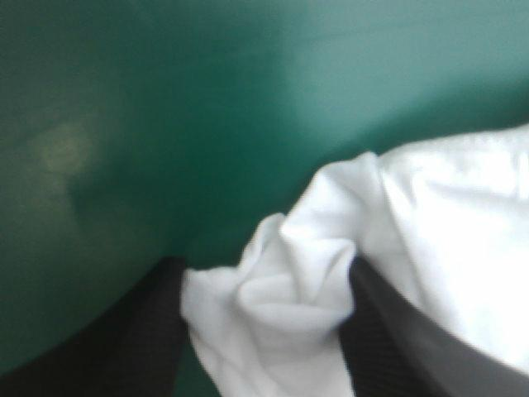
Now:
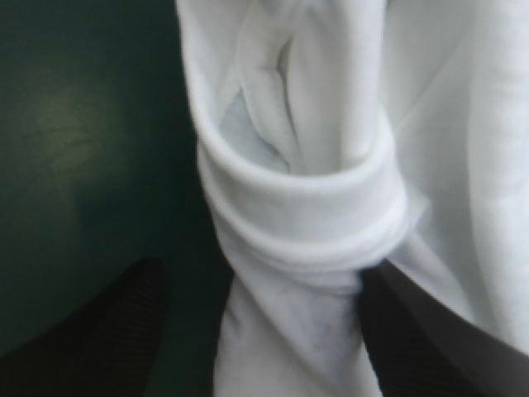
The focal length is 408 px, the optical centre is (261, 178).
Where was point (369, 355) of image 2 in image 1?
on the gripper
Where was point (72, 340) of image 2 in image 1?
on the gripper
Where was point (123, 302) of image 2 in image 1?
on the gripper
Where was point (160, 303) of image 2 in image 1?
on the gripper
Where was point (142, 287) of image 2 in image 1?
on the gripper
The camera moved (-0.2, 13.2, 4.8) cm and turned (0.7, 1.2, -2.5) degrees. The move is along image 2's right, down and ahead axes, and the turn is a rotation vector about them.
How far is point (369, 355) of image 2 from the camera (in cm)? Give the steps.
In image 1: it moves with the camera, so can't triangulate
Estimated depth: about 11.0 cm
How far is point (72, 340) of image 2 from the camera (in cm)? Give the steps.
In image 1: it moves with the camera, so can't triangulate
Estimated depth: about 7.5 cm
